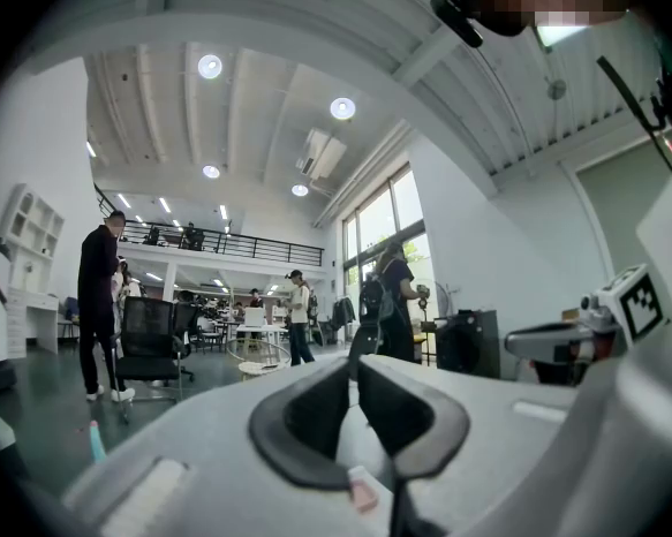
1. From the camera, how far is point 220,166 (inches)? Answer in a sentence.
In this image, the depth of point 220,166 is roughly 196.6 in.
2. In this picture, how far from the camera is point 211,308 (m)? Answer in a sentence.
In this image, the depth of point 211,308 is roughly 4.483 m.
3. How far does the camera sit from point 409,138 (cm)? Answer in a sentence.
The distance from the camera to point 409,138 is 328.7 cm.
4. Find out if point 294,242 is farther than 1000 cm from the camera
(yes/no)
No.
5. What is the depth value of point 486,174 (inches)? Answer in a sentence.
Point 486,174 has a depth from the camera of 58.1 in.
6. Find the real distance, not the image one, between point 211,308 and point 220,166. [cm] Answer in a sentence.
The distance from point 211,308 to point 220,166 is 472.6 cm.
